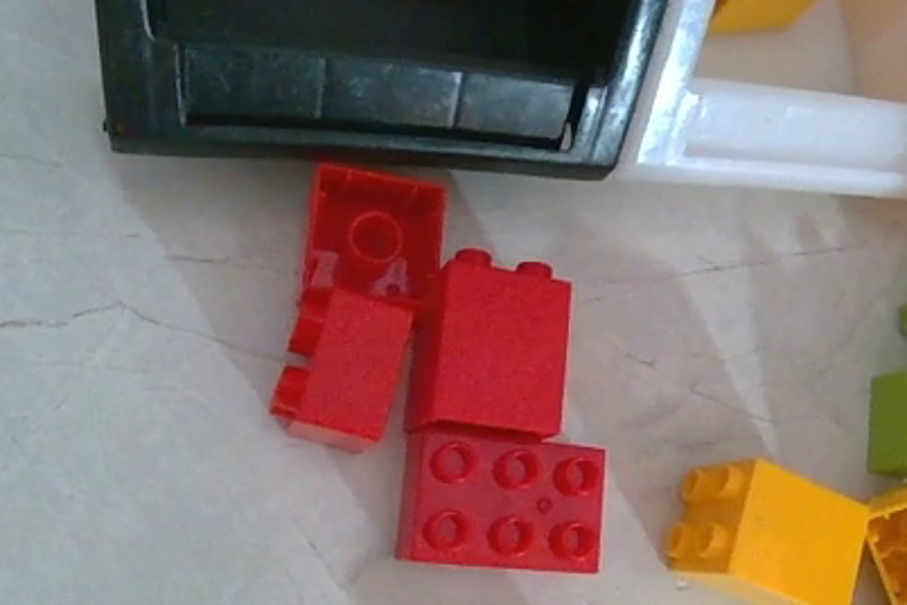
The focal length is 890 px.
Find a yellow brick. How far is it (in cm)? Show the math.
Location: (765, 533)
Edges: (684, 502), (857, 570)
Size in the image = √((857 - 684)² + (570 - 502)²) = 186 px
Real size ≈ 4.9 cm
Depth = focal length × real size / size in the image = 890 × 4.9 / 186 = 23.4 cm
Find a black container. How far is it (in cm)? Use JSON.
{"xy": [253, 48], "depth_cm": 18.9}
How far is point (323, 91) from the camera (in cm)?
20.0
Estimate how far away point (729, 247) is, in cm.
27.7
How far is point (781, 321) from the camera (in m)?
0.28
